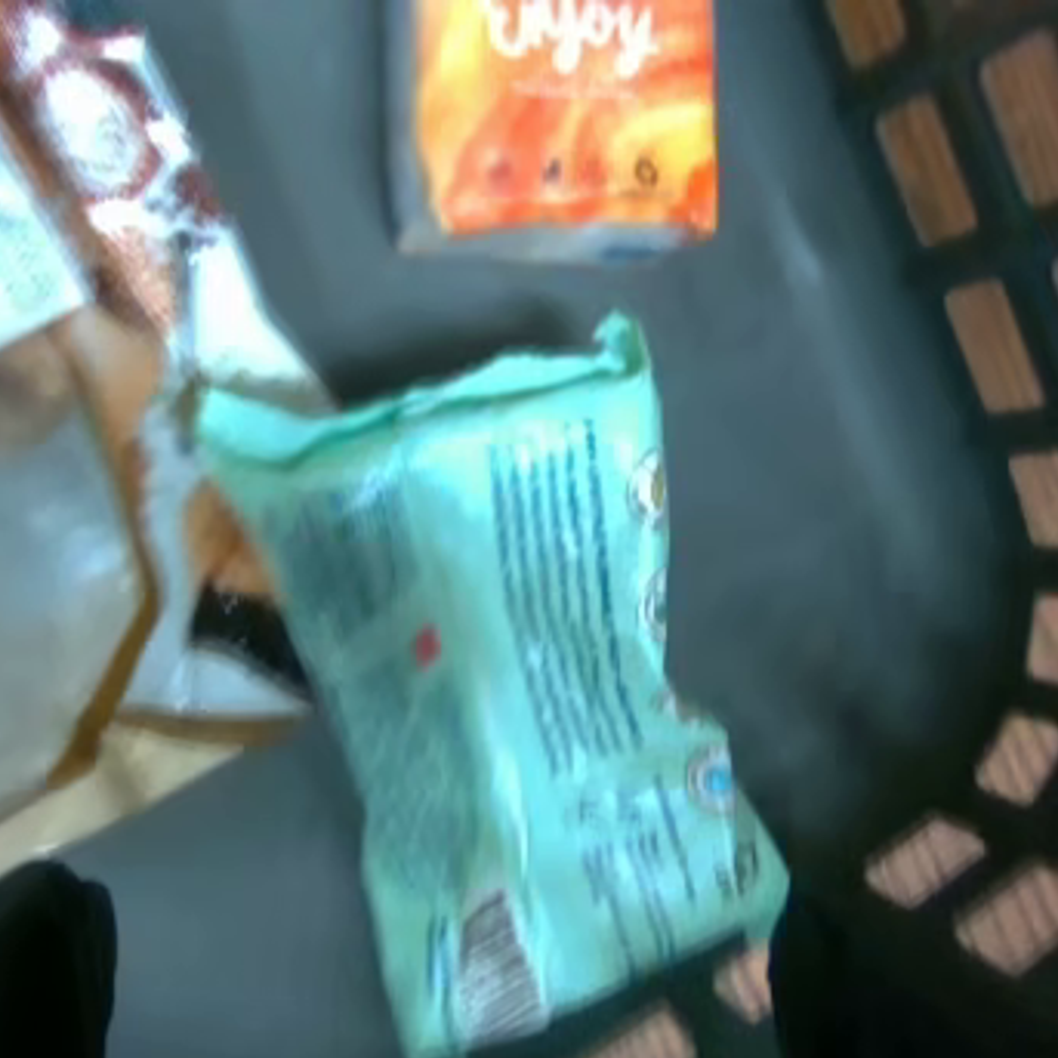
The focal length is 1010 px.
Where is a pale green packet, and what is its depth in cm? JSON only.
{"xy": [451, 510], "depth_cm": 15.7}
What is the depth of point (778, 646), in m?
0.210
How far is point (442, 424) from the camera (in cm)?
15.5
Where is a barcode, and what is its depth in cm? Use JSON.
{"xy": [498, 991], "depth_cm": 17.4}
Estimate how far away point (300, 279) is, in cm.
17.5
